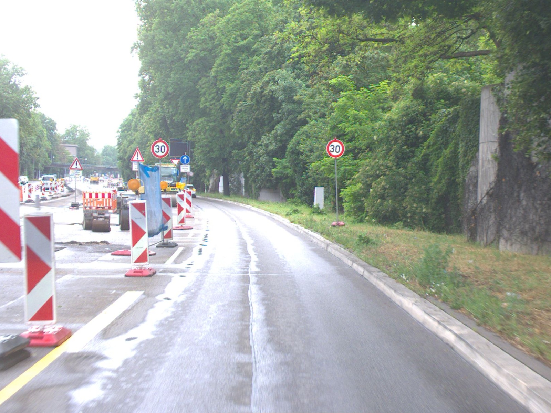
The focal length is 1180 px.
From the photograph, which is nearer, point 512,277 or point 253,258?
point 512,277

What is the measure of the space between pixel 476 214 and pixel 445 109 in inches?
292

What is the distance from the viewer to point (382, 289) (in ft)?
58.5

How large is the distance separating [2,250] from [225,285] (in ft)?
27.7

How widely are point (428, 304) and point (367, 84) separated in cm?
4146

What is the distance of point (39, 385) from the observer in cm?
935

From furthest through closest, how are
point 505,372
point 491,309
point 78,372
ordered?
point 491,309 > point 78,372 > point 505,372

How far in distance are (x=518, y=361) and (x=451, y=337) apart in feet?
6.80

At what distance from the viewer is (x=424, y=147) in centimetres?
4250

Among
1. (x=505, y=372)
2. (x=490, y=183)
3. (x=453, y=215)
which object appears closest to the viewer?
(x=505, y=372)

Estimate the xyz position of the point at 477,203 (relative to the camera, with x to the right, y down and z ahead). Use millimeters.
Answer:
(6224, -85, 36319)

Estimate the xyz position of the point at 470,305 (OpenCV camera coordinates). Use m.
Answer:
(2.25, 1.13, 13.54)

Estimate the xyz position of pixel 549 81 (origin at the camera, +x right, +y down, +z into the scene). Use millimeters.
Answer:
(4756, -2164, 20381)

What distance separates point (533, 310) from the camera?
12344 mm

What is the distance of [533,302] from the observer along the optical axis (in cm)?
1344

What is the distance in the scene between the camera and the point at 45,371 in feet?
31.9

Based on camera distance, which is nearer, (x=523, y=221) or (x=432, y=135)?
(x=523, y=221)

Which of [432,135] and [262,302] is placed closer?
[262,302]

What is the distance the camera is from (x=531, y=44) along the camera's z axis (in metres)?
19.5

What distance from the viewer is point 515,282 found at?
15.8 metres

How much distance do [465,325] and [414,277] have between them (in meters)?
5.68

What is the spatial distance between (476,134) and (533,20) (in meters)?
16.6

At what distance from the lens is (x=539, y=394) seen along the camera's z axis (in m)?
8.01
